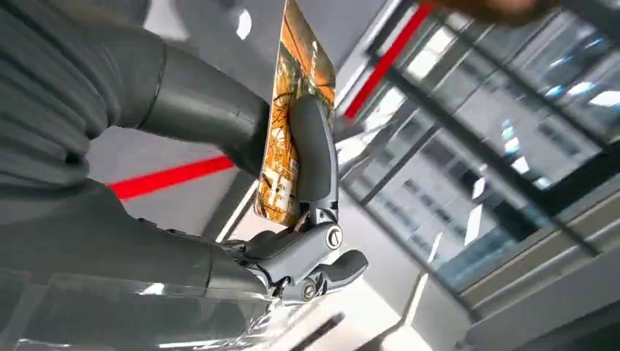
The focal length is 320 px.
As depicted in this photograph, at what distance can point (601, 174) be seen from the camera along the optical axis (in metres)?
2.81

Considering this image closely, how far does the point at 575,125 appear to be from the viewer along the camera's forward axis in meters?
2.79

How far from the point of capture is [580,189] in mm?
2910

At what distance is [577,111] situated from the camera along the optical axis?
278.6 cm

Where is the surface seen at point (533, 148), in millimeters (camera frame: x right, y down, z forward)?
(2160, -289, 3039)

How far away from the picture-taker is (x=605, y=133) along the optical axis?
2727 mm

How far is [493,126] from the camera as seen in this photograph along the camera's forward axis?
3.17 meters

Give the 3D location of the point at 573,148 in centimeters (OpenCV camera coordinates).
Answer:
(242.1, -26.7, 288.2)

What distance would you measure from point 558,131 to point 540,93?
387 millimetres

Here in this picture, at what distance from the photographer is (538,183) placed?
3.09 meters

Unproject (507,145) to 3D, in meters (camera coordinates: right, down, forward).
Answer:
(1.966, -0.327, 3.143)

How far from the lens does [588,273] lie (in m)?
2.88

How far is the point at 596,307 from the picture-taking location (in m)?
2.86
